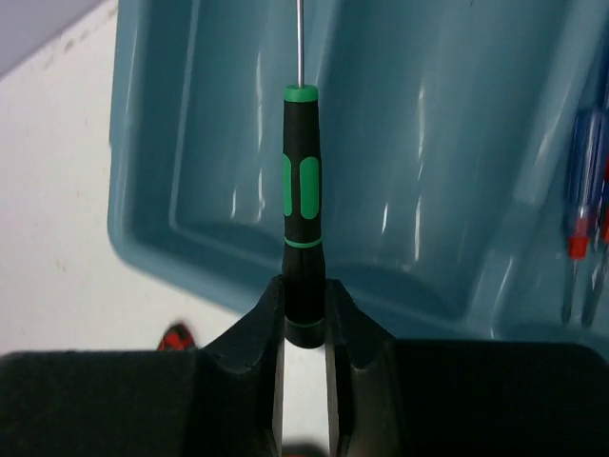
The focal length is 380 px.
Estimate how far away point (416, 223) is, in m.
0.265
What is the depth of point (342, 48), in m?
0.213
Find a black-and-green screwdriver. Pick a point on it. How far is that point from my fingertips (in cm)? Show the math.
Where the fingertips would meet: pixel (304, 289), depth ≈ 14.9 cm
Black-and-green screwdriver: pixel (303, 268), depth ≈ 12.9 cm
Ahead = object depth − fingertip depth = 12.9 − 14.9 = -2.0 cm
Right of the fingertips ≈ 0.0 cm
Down from the fingertips ≈ -1.0 cm
Distance = √(ahead² + right² + down²) = √((-2.0)² + 0.0² + (-1.0)²) = 2.2 cm
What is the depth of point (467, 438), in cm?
3.0
